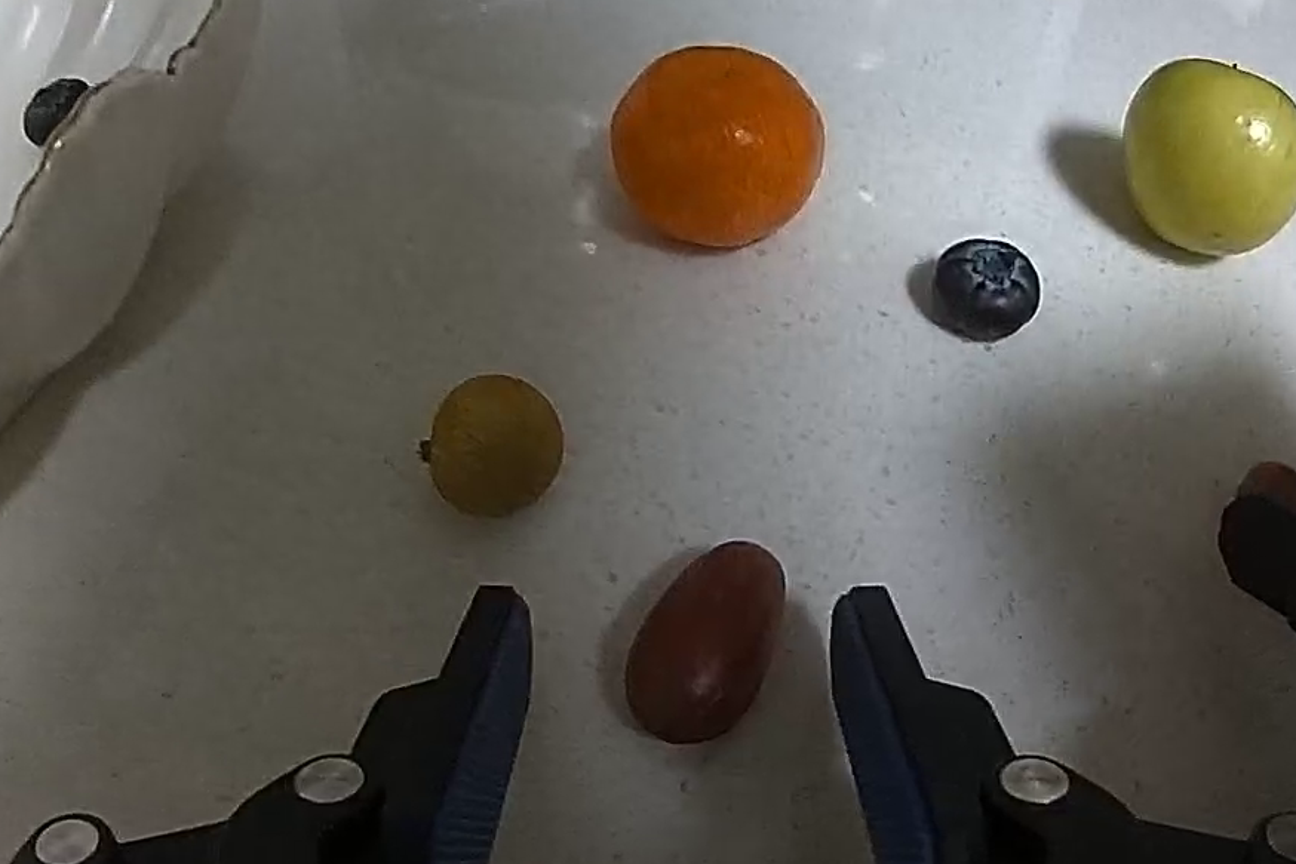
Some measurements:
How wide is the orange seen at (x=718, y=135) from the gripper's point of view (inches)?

1.7 in

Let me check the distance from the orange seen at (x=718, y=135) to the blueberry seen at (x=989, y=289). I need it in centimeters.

6.0 cm

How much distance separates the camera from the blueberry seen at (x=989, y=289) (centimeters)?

16.9 cm

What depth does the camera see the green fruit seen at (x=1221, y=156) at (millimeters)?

169 mm

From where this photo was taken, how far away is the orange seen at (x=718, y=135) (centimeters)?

17.1 cm

